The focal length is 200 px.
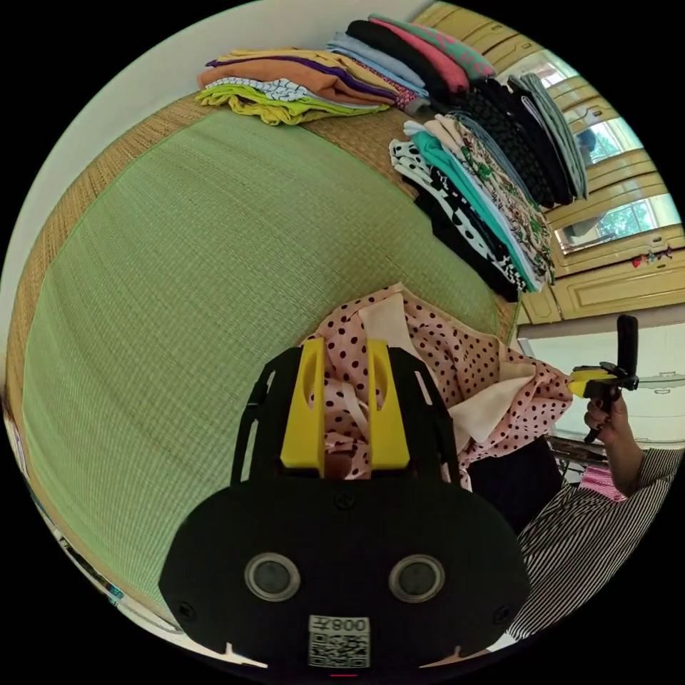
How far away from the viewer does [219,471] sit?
17.5 cm

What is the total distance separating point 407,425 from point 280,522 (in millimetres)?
56

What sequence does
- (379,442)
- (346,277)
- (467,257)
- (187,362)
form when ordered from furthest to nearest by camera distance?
(467,257) → (346,277) → (187,362) → (379,442)

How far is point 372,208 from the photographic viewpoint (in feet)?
0.832

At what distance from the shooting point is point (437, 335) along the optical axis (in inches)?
9.32

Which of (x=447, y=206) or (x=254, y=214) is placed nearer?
(x=254, y=214)

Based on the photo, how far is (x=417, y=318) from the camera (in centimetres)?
23.4

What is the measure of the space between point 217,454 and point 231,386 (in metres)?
0.080

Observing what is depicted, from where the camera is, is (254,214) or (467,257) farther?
(467,257)

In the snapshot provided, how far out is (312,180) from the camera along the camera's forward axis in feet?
0.749

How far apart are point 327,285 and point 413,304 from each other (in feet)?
0.348

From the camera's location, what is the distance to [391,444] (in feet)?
0.221

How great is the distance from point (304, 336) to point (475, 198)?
349 millimetres

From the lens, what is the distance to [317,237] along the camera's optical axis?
0.225m

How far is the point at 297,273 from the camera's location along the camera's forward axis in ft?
0.707

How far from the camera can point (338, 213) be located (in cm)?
23.6

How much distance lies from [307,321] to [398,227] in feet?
0.657

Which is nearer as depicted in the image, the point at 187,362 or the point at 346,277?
the point at 187,362

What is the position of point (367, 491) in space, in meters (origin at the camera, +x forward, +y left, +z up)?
(0.049, -0.006, -0.041)

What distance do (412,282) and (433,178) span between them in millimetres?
210

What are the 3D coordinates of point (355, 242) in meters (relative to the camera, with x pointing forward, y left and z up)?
(0.240, -0.014, 0.141)

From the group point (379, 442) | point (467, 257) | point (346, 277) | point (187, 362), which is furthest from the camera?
point (467, 257)

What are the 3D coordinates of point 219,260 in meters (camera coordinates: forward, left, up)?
(0.188, 0.142, 0.101)
